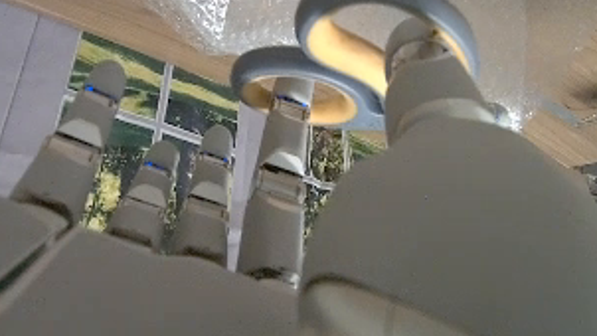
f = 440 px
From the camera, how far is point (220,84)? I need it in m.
Somewhere near 0.630 meters.
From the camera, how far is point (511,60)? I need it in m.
Somewhere near 0.394 meters.
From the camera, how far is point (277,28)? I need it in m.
Somewhere near 0.359 meters.
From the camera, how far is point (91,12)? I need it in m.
Somewhere near 0.476 meters.
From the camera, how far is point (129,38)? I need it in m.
Somewhere near 0.526 meters.
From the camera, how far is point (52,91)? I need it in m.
Somewhere near 0.477 meters.
